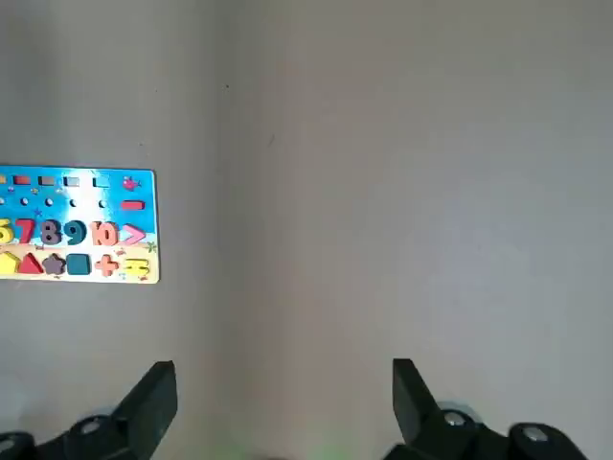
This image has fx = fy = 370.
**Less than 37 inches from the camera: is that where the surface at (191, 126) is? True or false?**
True

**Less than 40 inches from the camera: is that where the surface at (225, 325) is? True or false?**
True

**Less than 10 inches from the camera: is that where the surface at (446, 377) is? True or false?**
False

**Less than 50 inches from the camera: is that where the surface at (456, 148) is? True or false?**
True

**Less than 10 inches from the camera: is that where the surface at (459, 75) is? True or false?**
False

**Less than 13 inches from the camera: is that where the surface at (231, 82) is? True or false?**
False

